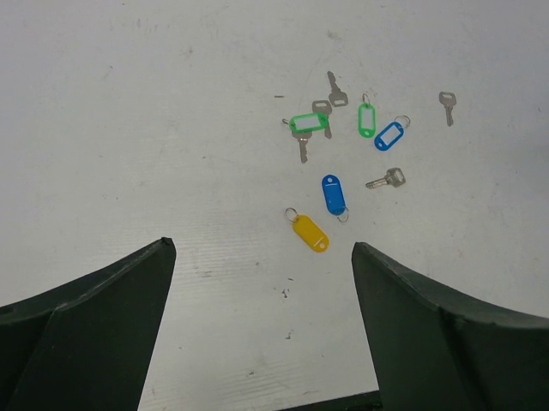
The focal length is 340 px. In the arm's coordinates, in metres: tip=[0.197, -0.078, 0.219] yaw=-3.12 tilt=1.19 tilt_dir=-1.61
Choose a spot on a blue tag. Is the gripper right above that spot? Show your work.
Blue tag: pixel (393, 132)
Spot straight below the gripper: (236, 285)
Offset right in the image ≈ 0.188 m
Offset up in the image ≈ 0.195 m
Image right, in the arm's axes = (cos(yaw), sin(yaw)) = (cos(-3.12), sin(-3.12)) = (-1.000, -0.022)
Image up, in the arm's axes = (-sin(yaw), cos(yaw)) = (0.022, -1.000)
Move = offset right · image right + offset up · image up = 0.188 · (-1.000, -0.022) + 0.195 · (0.022, -1.000) = (-0.184, -0.199) m
New position = tip + move = (0.197, -0.078) + (-0.184, -0.199) = (0.013, -0.277) m
Length of the move = √((-0.184)² + (-0.199)²) = 0.271 m
Lined up (within 0.02 m)? 0.271 ≥ 0.02, so no
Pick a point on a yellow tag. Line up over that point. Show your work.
Yellow tag: pixel (307, 230)
Spot straight below the gripper: (236, 285)
Offset right in the image ≈ 0.075 m
Offset up in the image ≈ 0.061 m
Image right, in the arm's axes = (cos(yaw), sin(yaw)) = (cos(-3.12), sin(-3.12)) = (-1.000, -0.022)
Image up, in the arm's axes = (-sin(yaw), cos(yaw)) = (0.022, -1.000)
Move = offset right · image right + offset up · image up = 0.075 · (-1.000, -0.022) + 0.061 · (0.022, -1.000) = (-0.074, -0.063) m
New position = tip + move = (0.197, -0.078) + (-0.074, -0.063) = (0.123, -0.141) m
Length of the move = √((-0.074)² + (-0.063)²) = 0.097 m
Lined up before the move (within 0.02 m)? 0.097 ≥ 0.02, so no
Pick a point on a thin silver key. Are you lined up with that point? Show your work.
Thin silver key: pixel (395, 179)
Spot straight below the gripper: (236, 285)
Offset right in the image ≈ 0.187 m
Offset up in the image ≈ 0.132 m
Image right, in the arm's axes = (cos(yaw), sin(yaw)) = (cos(-3.12), sin(-3.12)) = (-1.000, -0.022)
Image up, in the arm's axes = (-sin(yaw), cos(yaw)) = (0.022, -1.000)
Move = offset right · image right + offset up · image up = 0.187 · (-1.000, -0.022) + 0.132 · (0.022, -1.000) = (-0.184, -0.136) m
New position = tip + move = (0.197, -0.078) + (-0.184, -0.136) = (0.013, -0.214) m
Length of the move = √((-0.184)² + (-0.136)²) = 0.229 m
Lined up (within 0.02 m)? 0.229 ≥ 0.02, so no
